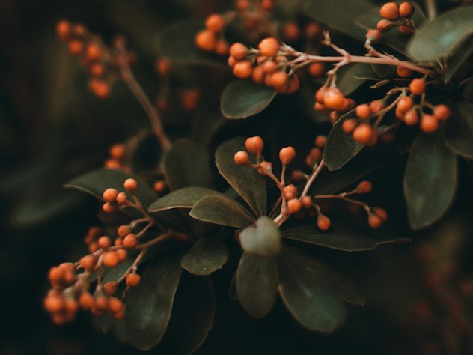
Need to know how long the green leaf at x=339, y=237 is before moving on.
close to 29 millimeters
Figure out the length of the rosette of leaves at x=233, y=246.
I'd say 77 millimeters.
Roughly how far is the glossy leaf at x=453, y=30 from the green leaf at x=339, y=237 in the actual scene?
Close to 58 millimeters.
Do you think the glossy leaf at x=453, y=30 or the rosette of leaves at x=233, y=246 is closer to the camera?
I'd say the glossy leaf.
